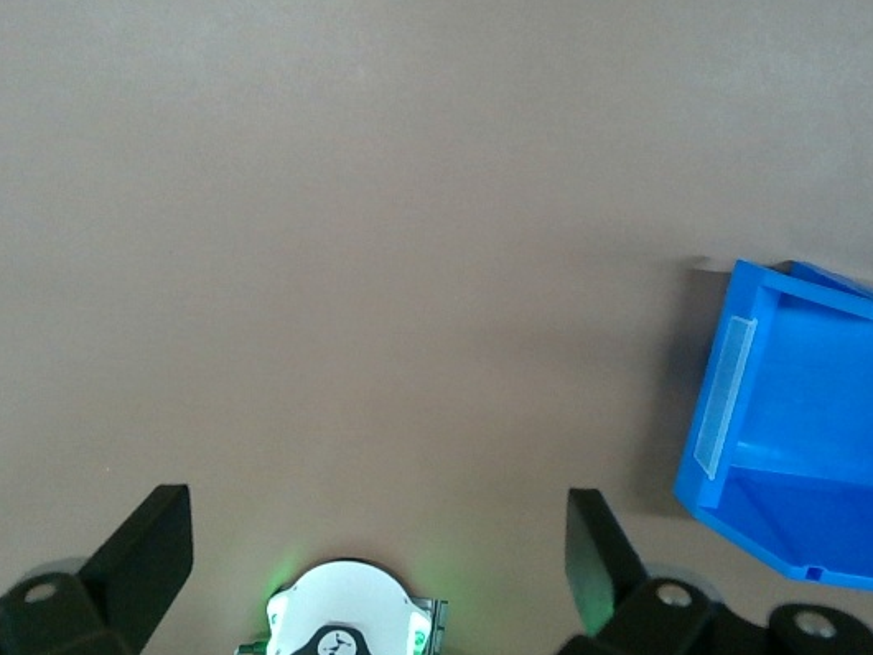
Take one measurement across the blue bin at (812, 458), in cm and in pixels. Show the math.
True size: about 24.1 cm
Opposite edges: (803, 578), (846, 278)
Apparent size = sqrt((846 - 803)^2 + (578 - 278)^2) = 303 px
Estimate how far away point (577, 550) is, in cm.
14.1
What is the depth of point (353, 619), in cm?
67.5
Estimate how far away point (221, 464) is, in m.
0.692
